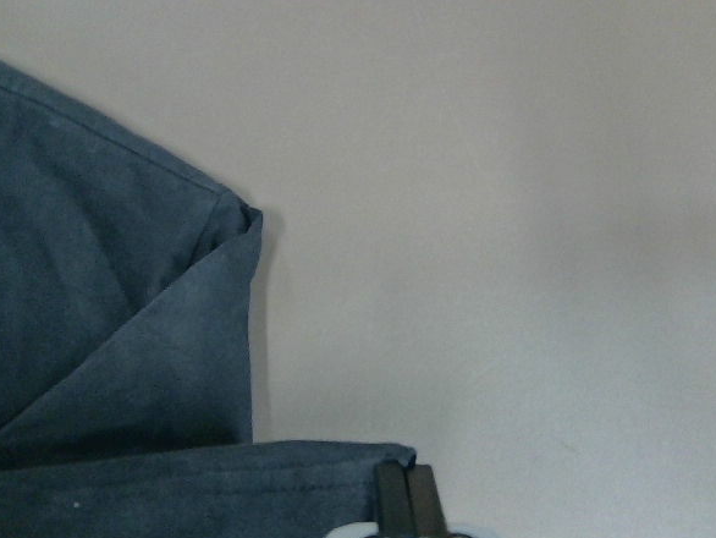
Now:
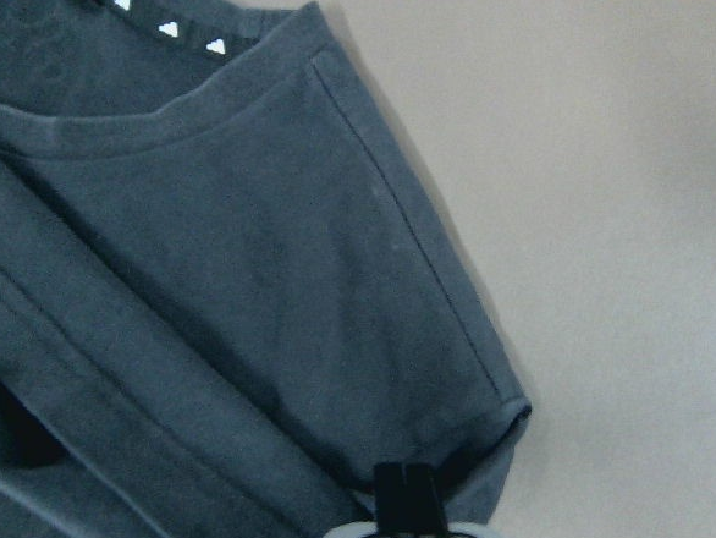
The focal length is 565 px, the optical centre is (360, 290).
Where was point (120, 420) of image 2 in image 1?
out of view
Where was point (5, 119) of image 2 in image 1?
out of view
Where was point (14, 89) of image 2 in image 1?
out of view
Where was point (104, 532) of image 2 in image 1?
out of view
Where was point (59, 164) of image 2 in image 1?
out of view
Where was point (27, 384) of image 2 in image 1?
out of view
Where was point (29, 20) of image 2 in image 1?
out of view
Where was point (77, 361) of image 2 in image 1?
out of view
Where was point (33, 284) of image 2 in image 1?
out of view
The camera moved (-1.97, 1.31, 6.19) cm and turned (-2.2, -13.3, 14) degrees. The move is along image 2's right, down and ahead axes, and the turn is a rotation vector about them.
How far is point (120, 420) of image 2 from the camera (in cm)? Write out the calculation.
Same point in image 1: out of view, so can't triangulate
Estimated depth ≈ 16.7 cm
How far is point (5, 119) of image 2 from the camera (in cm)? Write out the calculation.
Same point in image 1: out of view, so can't triangulate
Estimated depth ≈ 20.1 cm
